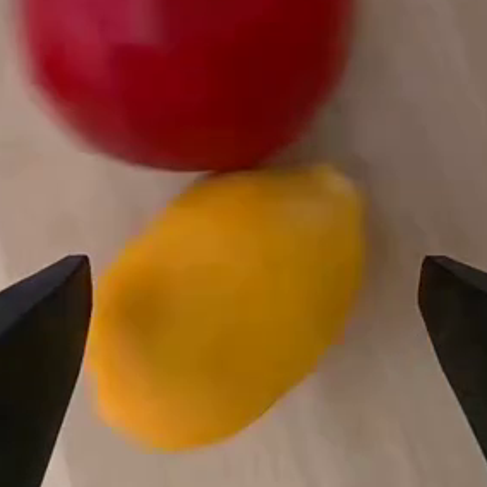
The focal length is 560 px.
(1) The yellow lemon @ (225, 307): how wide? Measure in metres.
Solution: roughly 0.043 m
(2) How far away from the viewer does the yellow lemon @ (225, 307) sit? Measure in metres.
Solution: Roughly 0.101 m from the viewpoint.
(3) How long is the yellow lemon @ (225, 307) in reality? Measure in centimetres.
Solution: 7.1 cm.
